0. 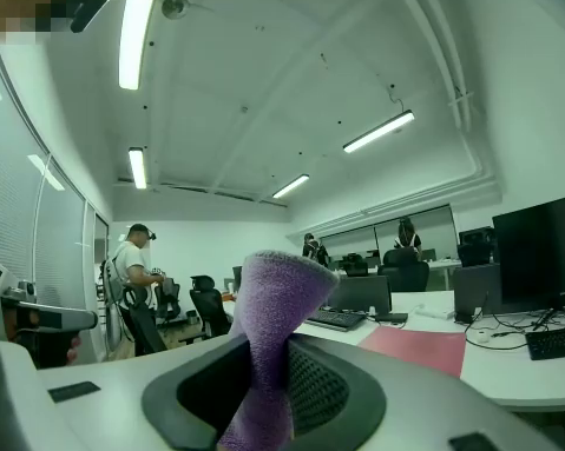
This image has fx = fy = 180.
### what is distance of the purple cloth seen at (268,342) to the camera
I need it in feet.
~0.3 ft

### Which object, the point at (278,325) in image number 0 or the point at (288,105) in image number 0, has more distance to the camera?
the point at (288,105) in image number 0

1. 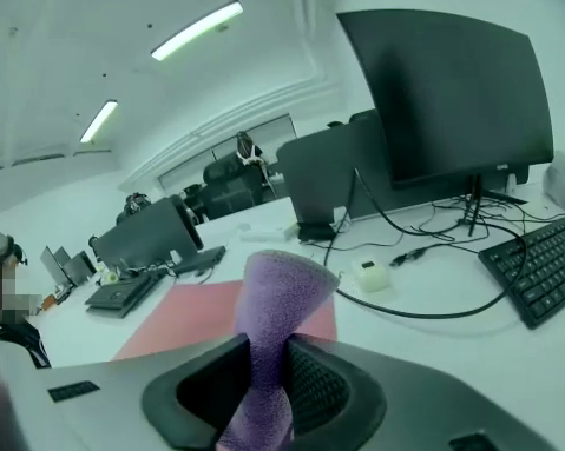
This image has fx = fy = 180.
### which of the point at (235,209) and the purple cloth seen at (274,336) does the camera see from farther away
the point at (235,209)

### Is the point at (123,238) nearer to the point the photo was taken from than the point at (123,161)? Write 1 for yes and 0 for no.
1

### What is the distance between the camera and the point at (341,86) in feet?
~8.9 ft

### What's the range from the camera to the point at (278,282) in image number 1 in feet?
~0.3 ft

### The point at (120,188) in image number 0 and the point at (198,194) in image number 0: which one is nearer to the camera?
the point at (120,188) in image number 0

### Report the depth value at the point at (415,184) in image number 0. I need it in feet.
~10.3 ft

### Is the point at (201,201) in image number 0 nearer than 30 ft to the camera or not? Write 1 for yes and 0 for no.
1

